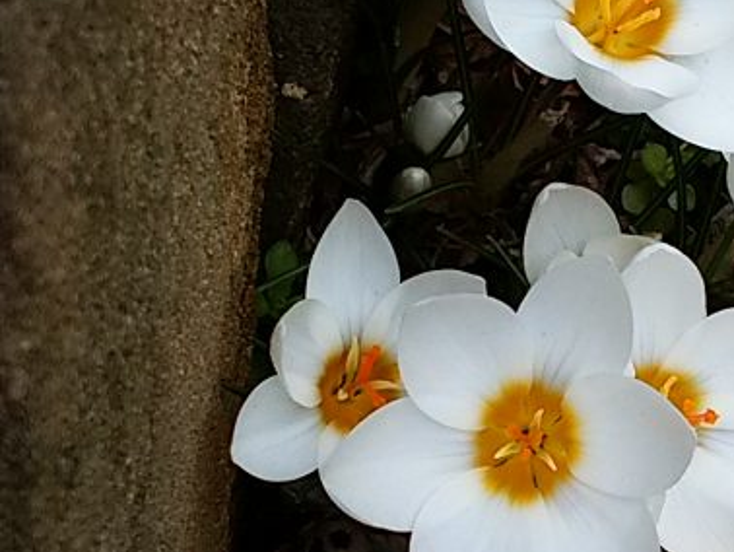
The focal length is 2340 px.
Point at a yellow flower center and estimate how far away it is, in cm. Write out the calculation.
Position in the image: (527, 442)
Edge pixels: (515, 500), (538, 385)
Apparent span = √((538 - 515)² + (500 - 385)²) = 117 px
True span ≈ 1.7 cm
Distance = focal length · true span / apparent span = 2340 · 1.7 / 117 = 34.0 cm
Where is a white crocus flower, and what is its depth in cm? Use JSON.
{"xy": [519, 448], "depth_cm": 33.5}
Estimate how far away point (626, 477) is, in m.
0.33
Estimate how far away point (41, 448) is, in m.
0.29
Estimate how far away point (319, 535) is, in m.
0.42
